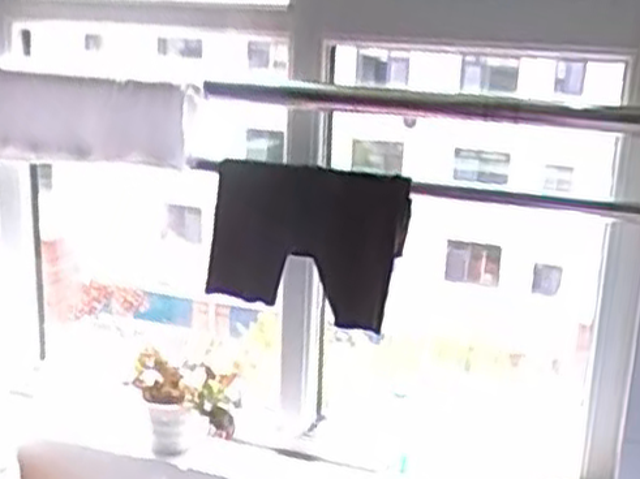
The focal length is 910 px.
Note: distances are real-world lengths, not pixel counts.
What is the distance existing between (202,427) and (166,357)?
0.509 feet

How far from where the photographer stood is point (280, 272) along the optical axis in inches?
67.60

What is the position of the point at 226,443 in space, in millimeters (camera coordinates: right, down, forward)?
(-188, 408, 1824)

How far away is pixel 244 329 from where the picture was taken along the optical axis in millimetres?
1702

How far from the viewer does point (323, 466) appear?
5.987 feet

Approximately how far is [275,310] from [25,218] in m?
0.64

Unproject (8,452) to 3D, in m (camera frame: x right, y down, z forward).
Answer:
(-0.693, 0.474, 2.014)

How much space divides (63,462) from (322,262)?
0.98 m

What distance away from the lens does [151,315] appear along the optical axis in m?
1.84

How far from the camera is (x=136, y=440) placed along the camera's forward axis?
1859mm

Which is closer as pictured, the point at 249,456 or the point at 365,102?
the point at 365,102

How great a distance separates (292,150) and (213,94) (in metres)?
0.17

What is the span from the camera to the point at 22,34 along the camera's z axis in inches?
68.38

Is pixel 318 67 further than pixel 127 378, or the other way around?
pixel 127 378

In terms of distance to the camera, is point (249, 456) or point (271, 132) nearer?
point (271, 132)

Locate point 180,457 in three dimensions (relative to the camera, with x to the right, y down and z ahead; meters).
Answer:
(-0.281, 0.439, 1.832)

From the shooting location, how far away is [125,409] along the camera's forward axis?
1856 mm

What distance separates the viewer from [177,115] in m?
1.53

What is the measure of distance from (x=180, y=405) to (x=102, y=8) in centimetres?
76.3

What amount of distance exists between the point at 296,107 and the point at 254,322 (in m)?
0.45

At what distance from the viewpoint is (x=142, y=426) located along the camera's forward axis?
1.84 m
